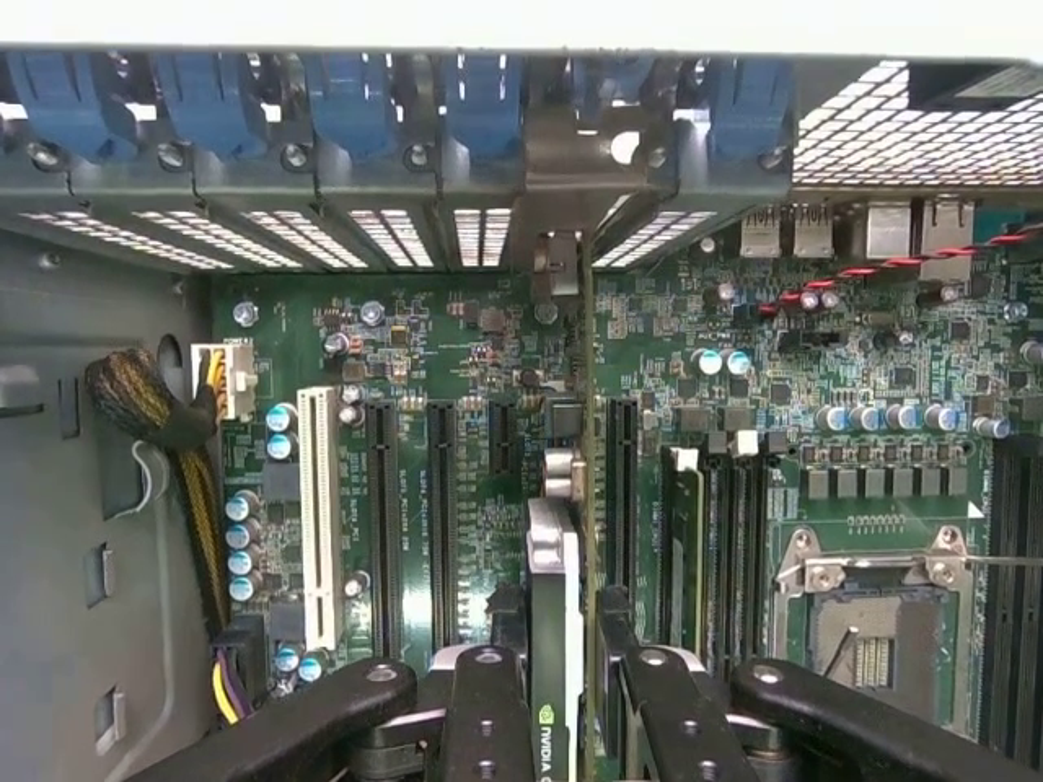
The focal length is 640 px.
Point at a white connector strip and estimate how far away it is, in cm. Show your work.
Location: (316, 403)
Edges: (316, 388), (325, 647)
Size in the image = √((325 - 316)² + (647 - 388)²) = 259 px
Real size ≈ 8.5 cm
Distance from the camera = focal length × real size / size in the image = 640 × 8.5 / 259 = 21.0 cm
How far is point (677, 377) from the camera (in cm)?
22.5
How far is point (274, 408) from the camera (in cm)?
21.2
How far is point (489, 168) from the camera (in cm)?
11.0
